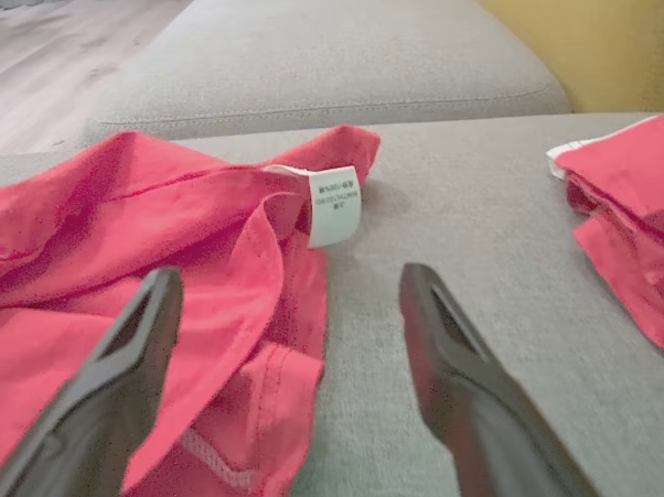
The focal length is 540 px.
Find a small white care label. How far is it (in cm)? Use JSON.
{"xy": [333, 183], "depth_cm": 22.7}
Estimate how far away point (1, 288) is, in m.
0.23
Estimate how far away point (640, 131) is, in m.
0.27
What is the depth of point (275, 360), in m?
0.16
